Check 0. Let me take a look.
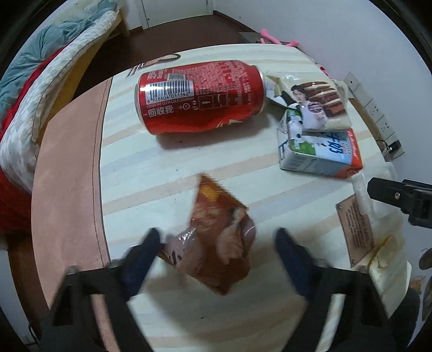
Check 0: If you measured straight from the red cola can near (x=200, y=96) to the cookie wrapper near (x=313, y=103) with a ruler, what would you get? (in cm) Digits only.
9.7

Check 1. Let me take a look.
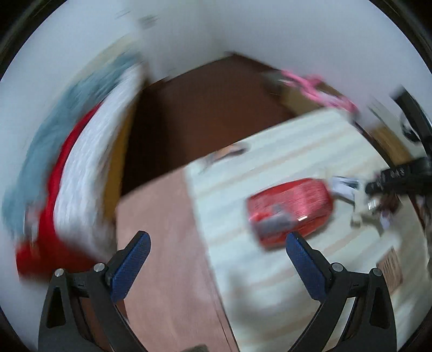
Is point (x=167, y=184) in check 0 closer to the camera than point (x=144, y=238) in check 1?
No.

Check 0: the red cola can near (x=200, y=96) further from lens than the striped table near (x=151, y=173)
No.

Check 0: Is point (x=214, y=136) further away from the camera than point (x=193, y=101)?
Yes.

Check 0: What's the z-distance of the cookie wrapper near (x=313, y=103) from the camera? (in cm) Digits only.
11.4

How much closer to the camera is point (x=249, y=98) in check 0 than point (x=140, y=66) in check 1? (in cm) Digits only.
126.0

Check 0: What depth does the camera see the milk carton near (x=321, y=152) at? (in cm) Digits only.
12.0

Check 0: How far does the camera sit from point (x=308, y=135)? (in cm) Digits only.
12.2

